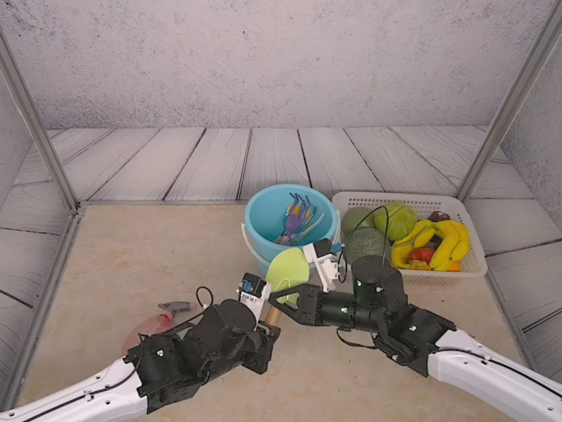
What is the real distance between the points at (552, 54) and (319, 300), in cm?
78.4
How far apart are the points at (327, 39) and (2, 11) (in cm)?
69.4
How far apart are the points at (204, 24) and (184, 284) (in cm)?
61.1
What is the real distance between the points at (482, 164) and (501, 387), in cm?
83.1
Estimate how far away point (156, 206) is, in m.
1.241
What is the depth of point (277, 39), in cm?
91.0
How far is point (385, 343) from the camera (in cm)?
58.1
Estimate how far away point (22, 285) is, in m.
1.004
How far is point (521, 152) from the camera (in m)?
1.007
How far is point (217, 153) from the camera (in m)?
1.131
